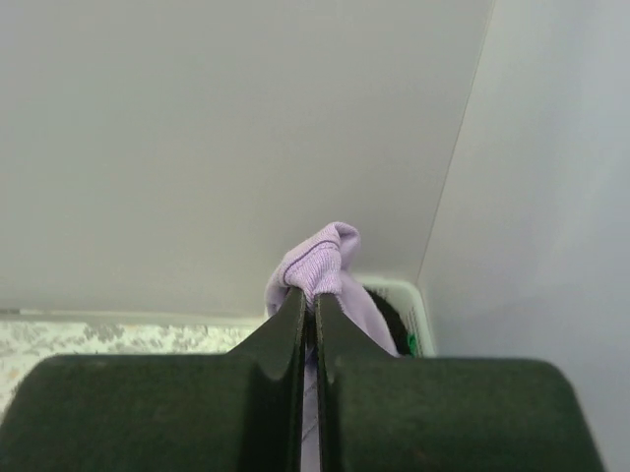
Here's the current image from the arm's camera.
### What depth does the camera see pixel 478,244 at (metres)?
0.437

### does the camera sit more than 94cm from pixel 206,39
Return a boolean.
False

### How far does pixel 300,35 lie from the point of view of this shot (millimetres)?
414

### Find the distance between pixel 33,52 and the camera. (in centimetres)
44.7

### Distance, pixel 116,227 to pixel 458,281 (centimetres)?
52.9

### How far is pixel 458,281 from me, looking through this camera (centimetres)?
50.4

